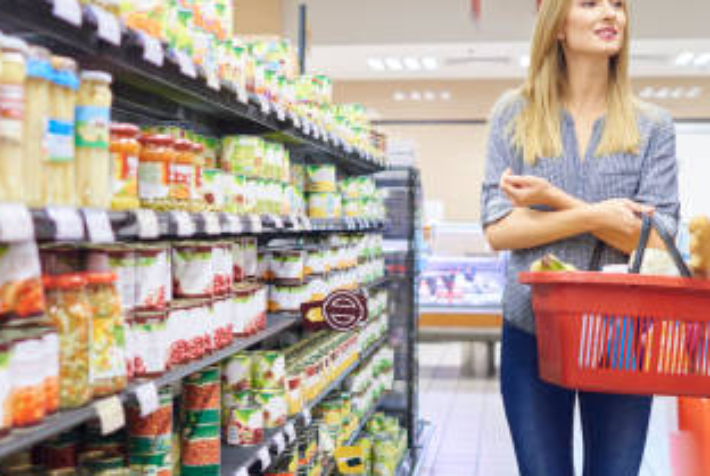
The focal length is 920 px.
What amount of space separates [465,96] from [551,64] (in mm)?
10610

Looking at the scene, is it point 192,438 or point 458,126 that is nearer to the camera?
point 192,438

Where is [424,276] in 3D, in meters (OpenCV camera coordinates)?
(0.69, 0.39, 9.10)

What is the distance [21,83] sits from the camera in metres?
1.50

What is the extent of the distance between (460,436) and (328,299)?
134 inches

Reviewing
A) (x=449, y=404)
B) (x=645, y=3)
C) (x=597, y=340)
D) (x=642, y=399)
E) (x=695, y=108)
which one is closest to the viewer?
(x=597, y=340)

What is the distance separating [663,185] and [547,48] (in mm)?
501

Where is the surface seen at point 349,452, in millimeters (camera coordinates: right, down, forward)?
(-24, 930, 3943)

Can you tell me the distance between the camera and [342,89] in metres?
13.1

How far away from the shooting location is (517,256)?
2.62 metres

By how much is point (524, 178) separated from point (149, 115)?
1.26 metres

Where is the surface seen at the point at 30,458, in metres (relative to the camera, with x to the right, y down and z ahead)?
(-0.71, 0.49, 2.05)

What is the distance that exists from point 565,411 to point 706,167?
11.5m

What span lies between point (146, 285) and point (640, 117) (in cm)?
142

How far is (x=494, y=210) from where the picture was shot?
99.8 inches

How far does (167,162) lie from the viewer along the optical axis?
2.13 metres

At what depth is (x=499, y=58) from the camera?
36.0ft

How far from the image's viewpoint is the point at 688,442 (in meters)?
5.12

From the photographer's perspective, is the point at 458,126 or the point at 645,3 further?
the point at 458,126

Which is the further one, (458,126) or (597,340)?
(458,126)

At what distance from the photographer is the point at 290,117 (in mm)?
3079

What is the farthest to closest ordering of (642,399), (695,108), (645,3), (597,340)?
(695,108)
(645,3)
(642,399)
(597,340)

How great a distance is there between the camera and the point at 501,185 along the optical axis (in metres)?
2.38
